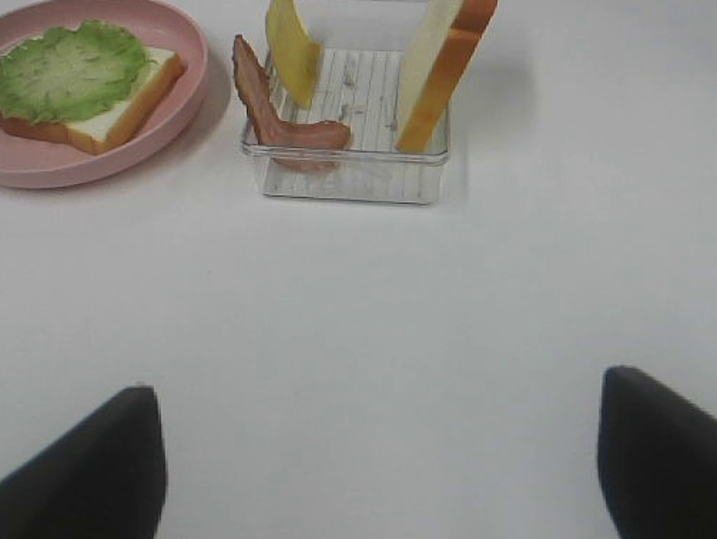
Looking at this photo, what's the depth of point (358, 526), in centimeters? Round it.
roughly 35 cm
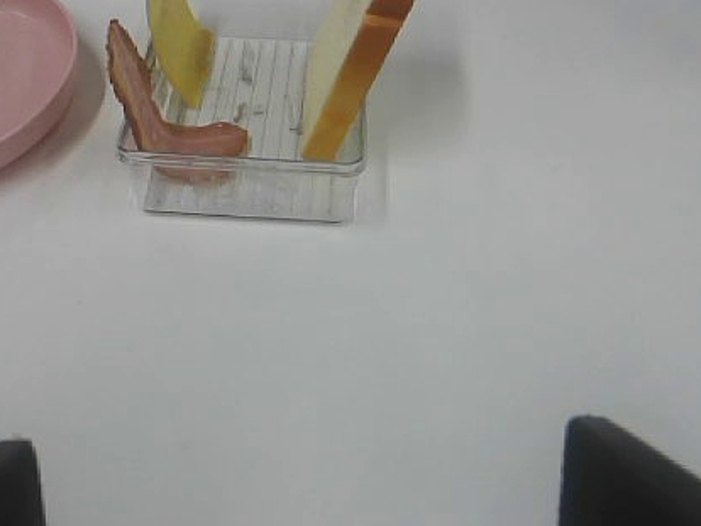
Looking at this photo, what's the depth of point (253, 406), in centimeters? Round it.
roughly 40 cm
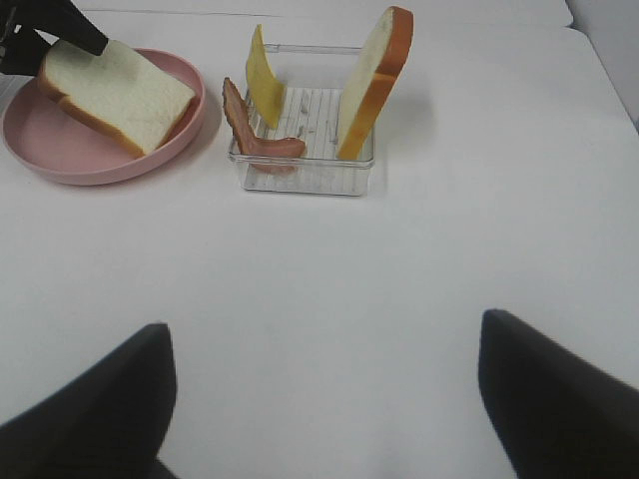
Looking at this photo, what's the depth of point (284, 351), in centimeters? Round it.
roughly 38 cm
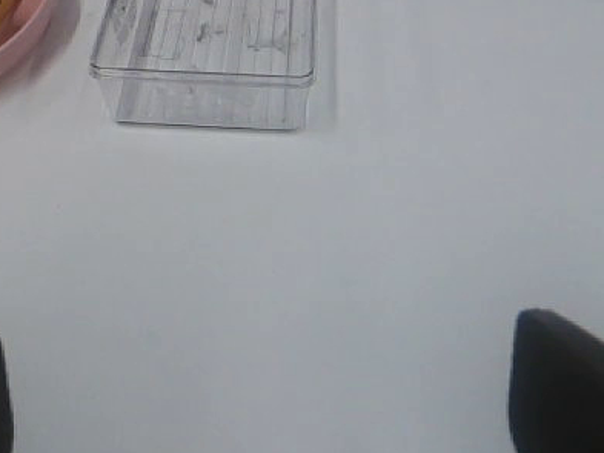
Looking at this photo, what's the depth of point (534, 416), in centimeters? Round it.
roughly 12 cm
